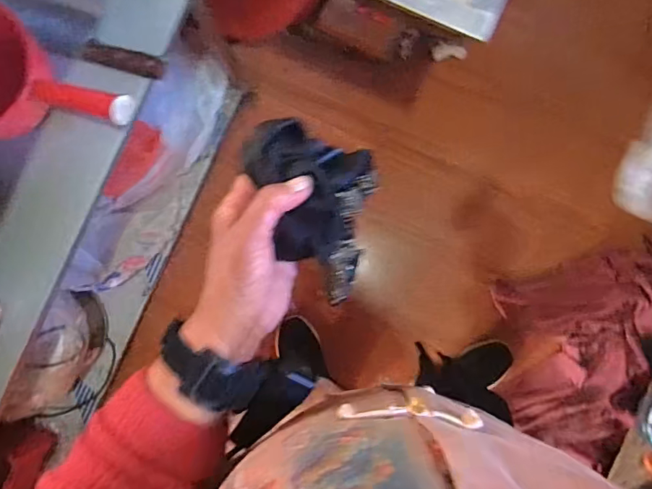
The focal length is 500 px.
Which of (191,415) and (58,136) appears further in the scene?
(58,136)

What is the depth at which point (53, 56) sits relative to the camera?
28.69 inches

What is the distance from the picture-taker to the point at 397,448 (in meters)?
0.264

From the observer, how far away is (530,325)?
1.200 m

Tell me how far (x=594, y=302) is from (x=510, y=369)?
0.821 ft

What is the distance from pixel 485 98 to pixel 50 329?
3.797ft

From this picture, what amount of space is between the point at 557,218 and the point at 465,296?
298 millimetres

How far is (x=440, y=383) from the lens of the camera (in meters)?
1.190

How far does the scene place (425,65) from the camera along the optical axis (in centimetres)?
124.1

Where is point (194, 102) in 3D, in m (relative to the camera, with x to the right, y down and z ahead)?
(-0.286, -0.310, 1.099)

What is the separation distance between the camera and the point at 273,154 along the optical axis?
13.52 inches

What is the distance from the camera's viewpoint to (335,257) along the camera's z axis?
1.220 ft

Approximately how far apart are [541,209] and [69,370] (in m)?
1.112

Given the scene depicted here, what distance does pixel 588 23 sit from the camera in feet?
4.656

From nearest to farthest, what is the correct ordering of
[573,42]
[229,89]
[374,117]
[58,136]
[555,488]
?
[555,488] < [58,136] < [229,89] < [374,117] < [573,42]

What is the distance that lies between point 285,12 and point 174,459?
1.044m

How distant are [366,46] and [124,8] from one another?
623 millimetres

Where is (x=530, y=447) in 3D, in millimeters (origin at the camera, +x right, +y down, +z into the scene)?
(116, 115, 286)

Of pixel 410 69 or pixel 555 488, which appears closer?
pixel 555 488

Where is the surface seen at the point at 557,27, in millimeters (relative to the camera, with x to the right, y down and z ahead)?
(683, -639, 1487)

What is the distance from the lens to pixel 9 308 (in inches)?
28.54

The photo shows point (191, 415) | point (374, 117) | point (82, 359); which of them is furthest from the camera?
point (374, 117)

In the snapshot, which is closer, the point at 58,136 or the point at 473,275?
the point at 58,136
